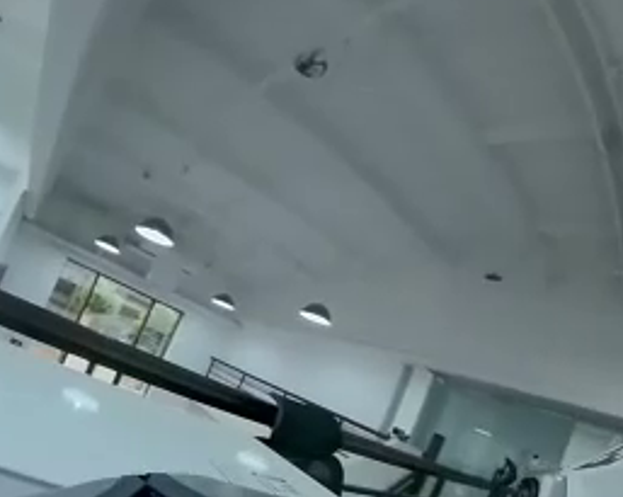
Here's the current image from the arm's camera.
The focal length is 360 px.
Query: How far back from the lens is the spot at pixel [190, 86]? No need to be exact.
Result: 334 centimeters
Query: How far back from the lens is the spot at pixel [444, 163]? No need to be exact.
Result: 356 centimeters
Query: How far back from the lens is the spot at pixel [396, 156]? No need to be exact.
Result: 364 centimeters
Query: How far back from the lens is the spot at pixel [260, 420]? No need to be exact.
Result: 100 centimeters
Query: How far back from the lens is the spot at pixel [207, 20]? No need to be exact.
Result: 271 centimeters
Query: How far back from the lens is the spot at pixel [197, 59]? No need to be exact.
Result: 306 centimeters
